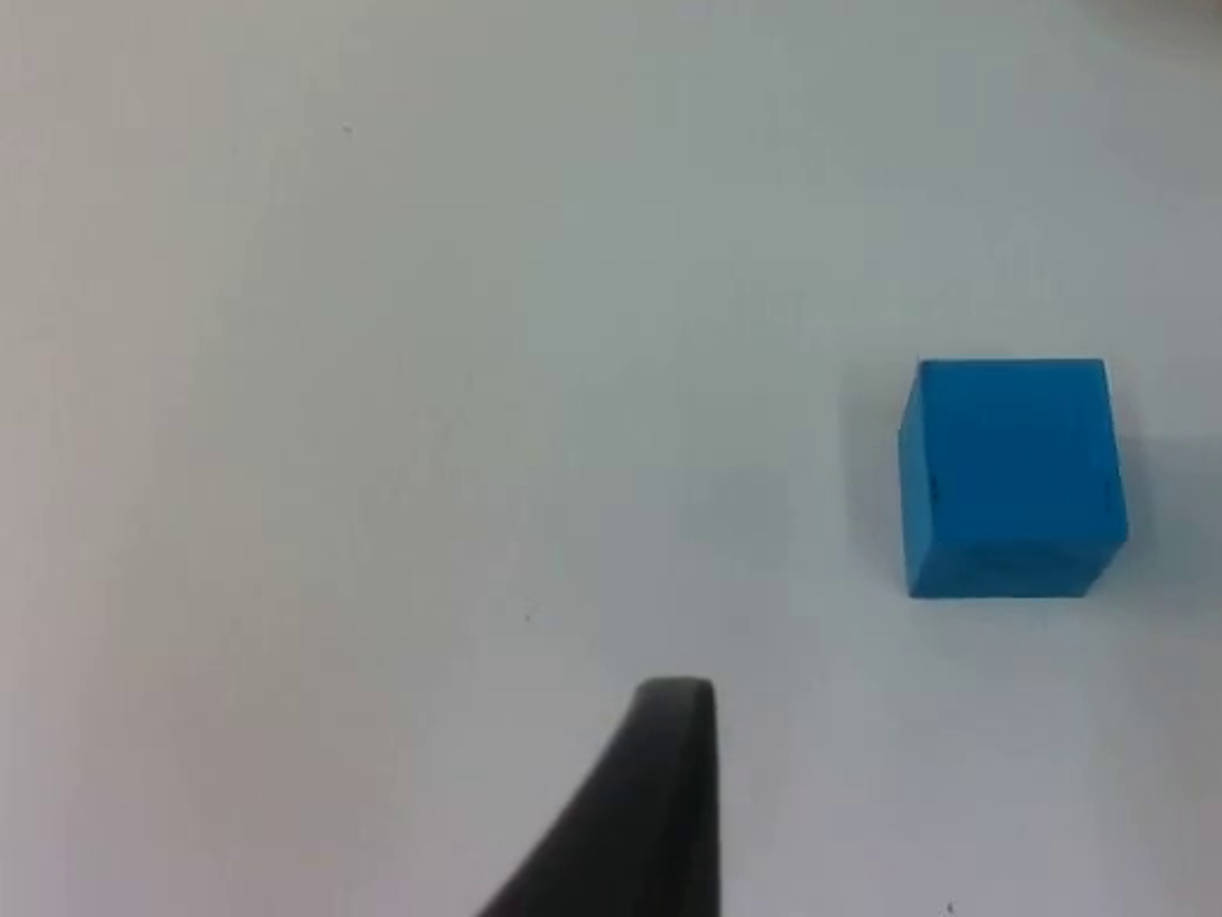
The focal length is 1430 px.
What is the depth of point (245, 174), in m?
0.451
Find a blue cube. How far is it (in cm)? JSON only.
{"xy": [1014, 500], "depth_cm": 35.6}
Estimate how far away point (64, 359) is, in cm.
41.9
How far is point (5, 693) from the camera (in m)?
0.374
